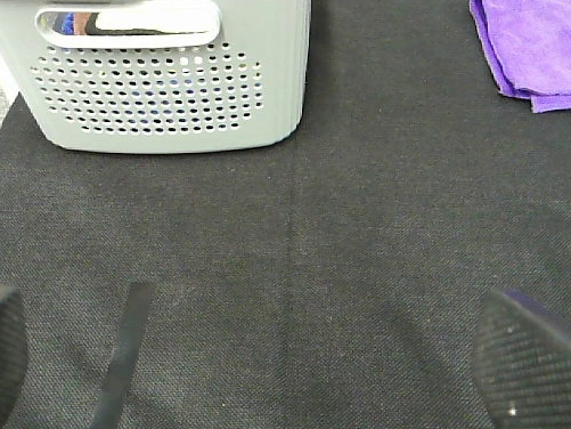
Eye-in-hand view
Is the point at (553, 240) less than 70 centimetres from the camera? Return a boolean.
Answer: true
how far away is the point at (461, 346) from the point at (364, 42)
A rough figure will do. Write numbers in words.
Answer: twenty-nine centimetres
how far is the point at (511, 128) from the point at (219, 297) in real life
A rough figure will do. Write numbers in words.
Answer: twenty-seven centimetres
Tell me which of the point at (511, 128) and the point at (461, 346) sits nearer to the lens.
Answer: the point at (461, 346)
